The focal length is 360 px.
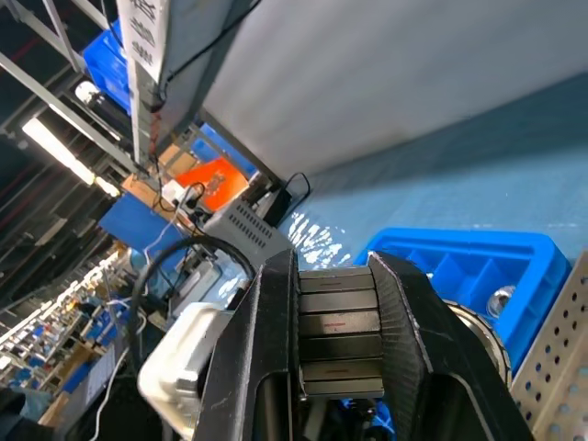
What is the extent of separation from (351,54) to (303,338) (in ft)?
2.23

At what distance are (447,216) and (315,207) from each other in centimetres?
43.0

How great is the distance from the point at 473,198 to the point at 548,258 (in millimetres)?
214

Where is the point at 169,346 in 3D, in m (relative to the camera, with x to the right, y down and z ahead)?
(-0.052, 0.052, 0.152)

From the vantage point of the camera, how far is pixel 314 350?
0.09 m

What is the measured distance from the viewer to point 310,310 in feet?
0.29

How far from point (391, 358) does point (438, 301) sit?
0.01 m

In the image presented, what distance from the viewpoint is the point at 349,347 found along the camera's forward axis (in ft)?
0.27

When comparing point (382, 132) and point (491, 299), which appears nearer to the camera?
point (491, 299)

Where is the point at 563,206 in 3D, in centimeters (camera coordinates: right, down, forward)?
(26.2, -1.9, 34.2)

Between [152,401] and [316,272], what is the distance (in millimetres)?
98

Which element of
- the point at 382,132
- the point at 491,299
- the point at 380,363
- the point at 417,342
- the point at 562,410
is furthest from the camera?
the point at 382,132

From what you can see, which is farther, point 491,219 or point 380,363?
point 491,219

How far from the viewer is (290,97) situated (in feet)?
2.93

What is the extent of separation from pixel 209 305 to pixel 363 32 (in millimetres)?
593

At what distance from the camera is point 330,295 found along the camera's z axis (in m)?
0.09

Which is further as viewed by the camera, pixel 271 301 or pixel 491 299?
pixel 491 299

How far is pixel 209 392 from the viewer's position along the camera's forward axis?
0.06 m

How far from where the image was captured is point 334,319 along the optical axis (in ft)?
0.28

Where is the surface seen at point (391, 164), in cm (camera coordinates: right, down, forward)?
(19.7, -11.8, 70.3)

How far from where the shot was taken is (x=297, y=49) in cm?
73.3

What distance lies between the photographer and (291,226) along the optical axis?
2.988 ft

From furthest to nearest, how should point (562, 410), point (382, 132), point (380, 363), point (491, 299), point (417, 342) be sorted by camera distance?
1. point (382, 132)
2. point (491, 299)
3. point (562, 410)
4. point (380, 363)
5. point (417, 342)
